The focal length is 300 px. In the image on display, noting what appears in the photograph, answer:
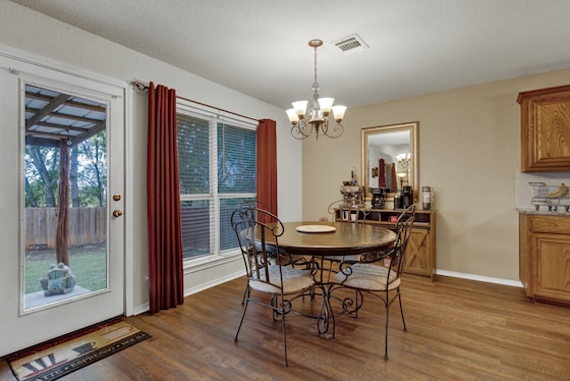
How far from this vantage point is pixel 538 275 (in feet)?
9.66

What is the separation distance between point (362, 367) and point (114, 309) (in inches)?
83.6

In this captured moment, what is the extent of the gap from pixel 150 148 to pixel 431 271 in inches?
136

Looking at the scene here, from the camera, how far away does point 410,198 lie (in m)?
4.07

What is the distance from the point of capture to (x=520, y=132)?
3.40m

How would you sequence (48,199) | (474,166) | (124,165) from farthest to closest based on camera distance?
(474,166), (124,165), (48,199)

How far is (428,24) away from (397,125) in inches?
79.7

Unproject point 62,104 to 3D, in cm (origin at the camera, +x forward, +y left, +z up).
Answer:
(232, 175, 68)

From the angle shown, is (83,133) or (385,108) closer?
(83,133)

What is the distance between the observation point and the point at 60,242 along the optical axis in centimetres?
231

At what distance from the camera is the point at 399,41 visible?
8.39ft

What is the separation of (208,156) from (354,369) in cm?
263

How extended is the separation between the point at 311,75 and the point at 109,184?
2.36m

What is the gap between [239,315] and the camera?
8.88 feet

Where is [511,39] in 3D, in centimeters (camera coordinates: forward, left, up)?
(253, -195, 131)

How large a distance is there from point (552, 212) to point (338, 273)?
2307mm

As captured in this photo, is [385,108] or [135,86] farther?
[385,108]

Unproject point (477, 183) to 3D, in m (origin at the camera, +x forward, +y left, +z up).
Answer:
(3.69, -2.40, 0.09)

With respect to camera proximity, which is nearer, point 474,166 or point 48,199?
point 48,199

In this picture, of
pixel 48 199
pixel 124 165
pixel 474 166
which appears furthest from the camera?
pixel 474 166

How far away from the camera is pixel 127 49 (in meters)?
2.69

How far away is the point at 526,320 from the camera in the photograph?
2586 mm

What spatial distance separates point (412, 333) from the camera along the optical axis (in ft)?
7.69
